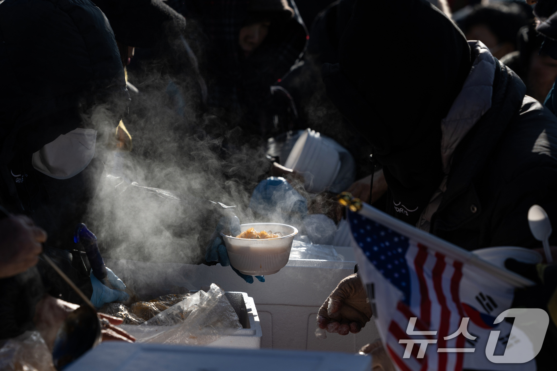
Edge to edge, how wide is the steaming bowl of soup near (x=260, y=248)?
Roughly 14 centimeters

Roughly how long would you say the white styrofoam cooler near (x=269, y=297) is?
Roughly 59 centimeters

Hey, which is nearer the camera, the plastic wrap over food near (x=193, y=320) or the blue latex glove near (x=221, y=247)?
The plastic wrap over food

Calculate the distance from the steaming bowl of soup near (x=260, y=248) to the plastic wrap over food near (x=193, y=320).
Roughly 18 centimeters

